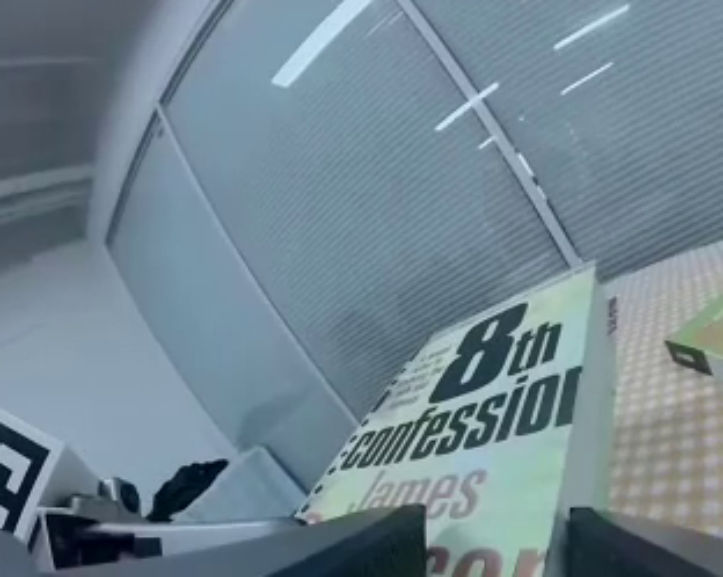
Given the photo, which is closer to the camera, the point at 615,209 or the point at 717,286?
the point at 717,286

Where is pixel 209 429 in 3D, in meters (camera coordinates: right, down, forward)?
(-0.984, 0.831, 2.157)

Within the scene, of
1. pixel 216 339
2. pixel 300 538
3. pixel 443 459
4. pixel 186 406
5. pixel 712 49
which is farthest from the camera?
pixel 186 406

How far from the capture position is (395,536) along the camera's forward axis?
7.9 cm

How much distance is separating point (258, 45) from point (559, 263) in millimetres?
1303

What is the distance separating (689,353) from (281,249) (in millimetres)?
1347

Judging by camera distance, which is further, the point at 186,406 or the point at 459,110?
the point at 186,406

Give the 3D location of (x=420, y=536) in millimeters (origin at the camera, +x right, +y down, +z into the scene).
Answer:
(12, 71, 86)

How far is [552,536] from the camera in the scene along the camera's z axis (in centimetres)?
7.2

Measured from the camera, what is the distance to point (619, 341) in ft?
1.266

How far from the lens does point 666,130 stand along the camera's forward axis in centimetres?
63.1

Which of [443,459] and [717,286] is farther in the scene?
[717,286]

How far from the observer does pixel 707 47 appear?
51.4cm

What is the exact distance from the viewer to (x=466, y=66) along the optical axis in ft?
2.902

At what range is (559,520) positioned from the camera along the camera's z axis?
0.075 m

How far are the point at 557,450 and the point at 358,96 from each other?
1.192 m

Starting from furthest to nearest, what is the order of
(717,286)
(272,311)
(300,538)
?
(272,311) > (717,286) > (300,538)

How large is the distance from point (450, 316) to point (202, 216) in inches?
46.51

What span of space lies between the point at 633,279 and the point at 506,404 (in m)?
0.653

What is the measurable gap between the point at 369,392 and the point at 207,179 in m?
1.116

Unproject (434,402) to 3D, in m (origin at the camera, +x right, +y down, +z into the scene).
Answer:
(0.032, 0.053, 0.155)

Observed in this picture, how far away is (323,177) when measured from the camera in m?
1.224

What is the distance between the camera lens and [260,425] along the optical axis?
188.8cm
